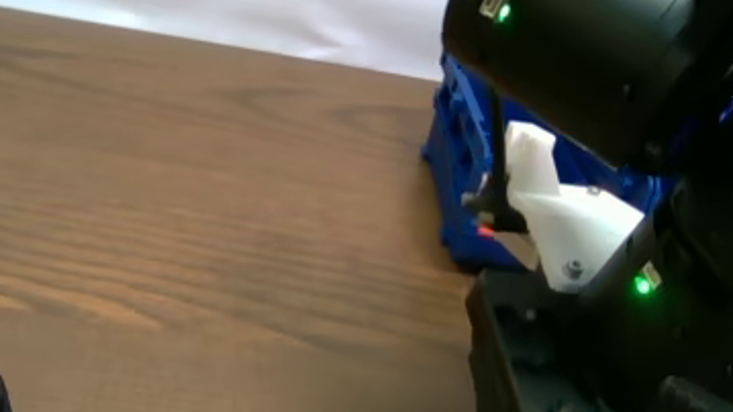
In camera coordinates, the surface at 631,98 has a depth of 14.5 centimeters.
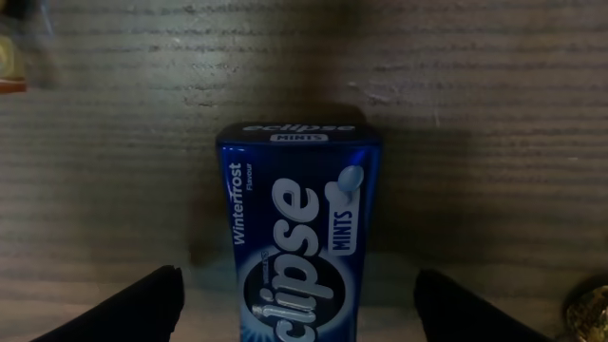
In camera coordinates, the surface at 220,137 has a depth of 7.9 centimeters.
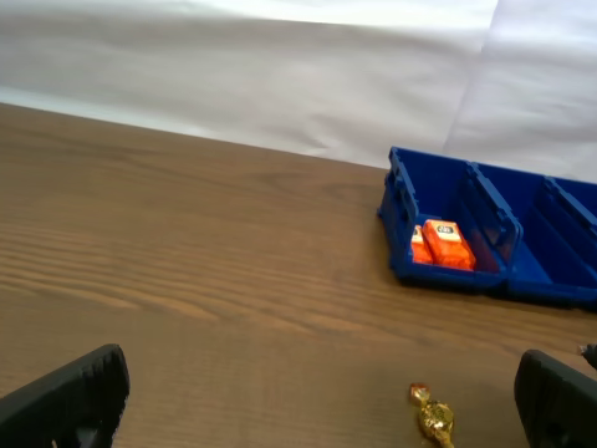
In camera coordinates, the surface at 430,166 has a depth of 46.4 centimeters.
